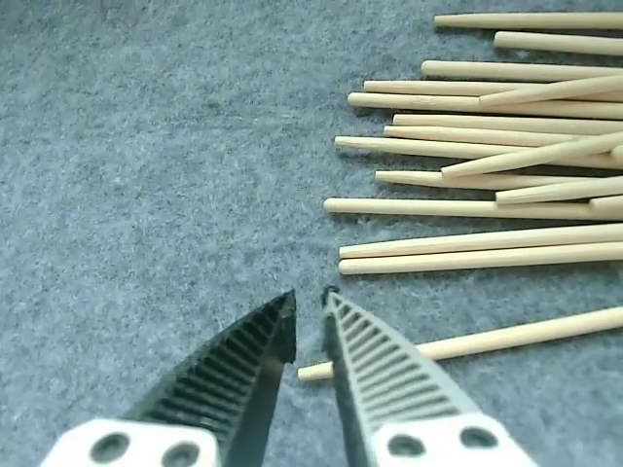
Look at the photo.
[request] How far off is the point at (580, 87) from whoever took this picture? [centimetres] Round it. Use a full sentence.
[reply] In this image, the depth of the point at (580, 87) is roughly 15 centimetres.
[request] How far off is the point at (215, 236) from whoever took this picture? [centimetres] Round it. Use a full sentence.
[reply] In this image, the depth of the point at (215, 236) is roughly 19 centimetres.
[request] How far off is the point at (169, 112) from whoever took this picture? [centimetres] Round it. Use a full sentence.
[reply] In this image, the depth of the point at (169, 112) is roughly 22 centimetres.
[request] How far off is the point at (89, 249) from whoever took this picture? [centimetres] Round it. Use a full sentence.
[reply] In this image, the depth of the point at (89, 249) is roughly 21 centimetres.
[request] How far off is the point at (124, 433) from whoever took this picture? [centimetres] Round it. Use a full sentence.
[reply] In this image, the depth of the point at (124, 433) is roughly 8 centimetres.
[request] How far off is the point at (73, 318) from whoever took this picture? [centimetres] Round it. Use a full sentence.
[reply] In this image, the depth of the point at (73, 318) is roughly 20 centimetres.
